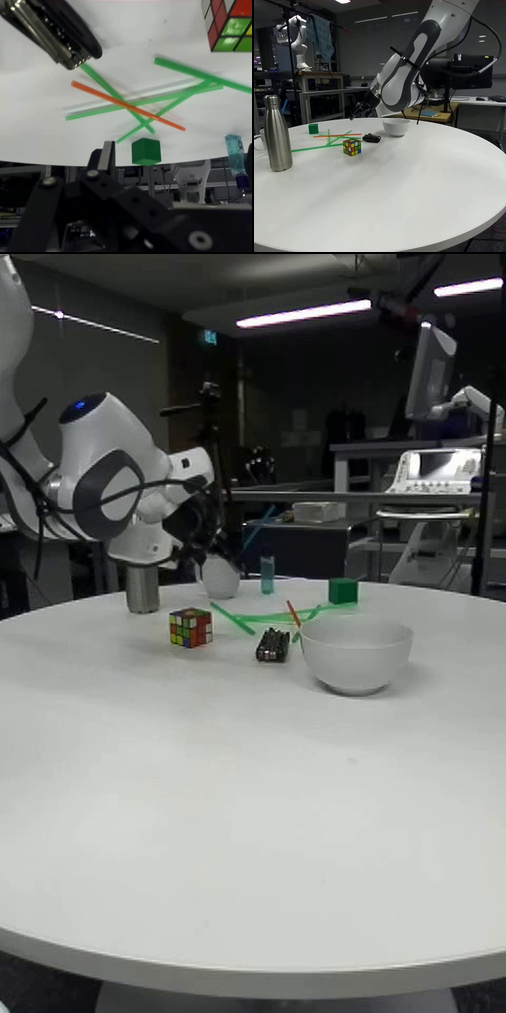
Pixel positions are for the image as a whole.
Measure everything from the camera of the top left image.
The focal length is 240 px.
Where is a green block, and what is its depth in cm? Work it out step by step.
Position in the image: (146, 151)
Edges: (131, 152), (161, 151)
Size in the image = √((161 - 131)² + (152 - 151)²) = 30 px
Actual size ≈ 6.6 cm
Distance from the camera = focal length × actual size / size in the image = 240 × 6.6 / 30 = 52.8 cm
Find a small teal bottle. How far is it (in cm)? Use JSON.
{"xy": [235, 154], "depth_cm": 51.3}
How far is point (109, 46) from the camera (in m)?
0.261
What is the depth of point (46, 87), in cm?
33.2
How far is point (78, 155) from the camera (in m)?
0.641
